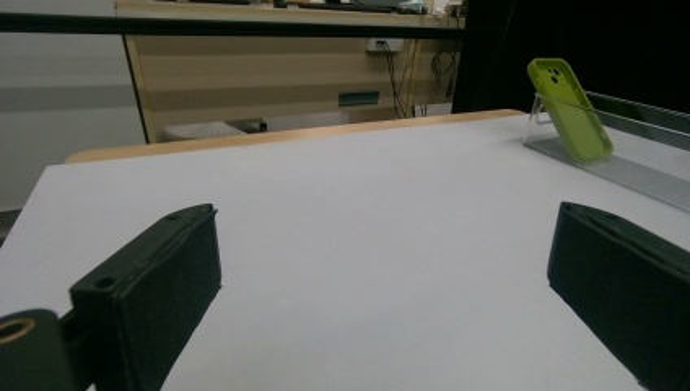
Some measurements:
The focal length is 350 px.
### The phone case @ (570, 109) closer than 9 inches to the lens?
no

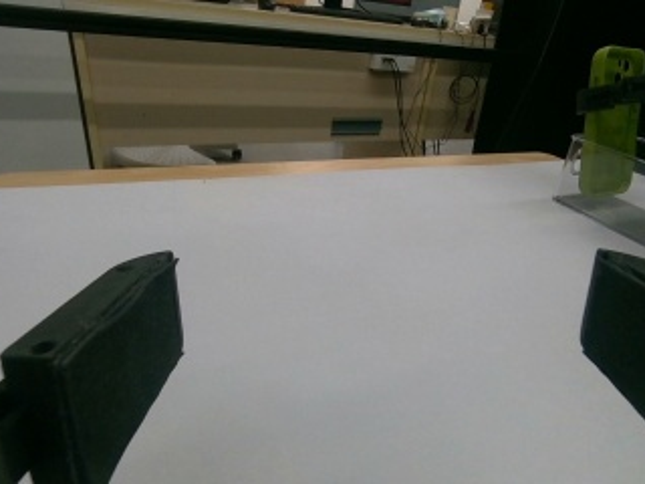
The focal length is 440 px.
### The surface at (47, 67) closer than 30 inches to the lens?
no

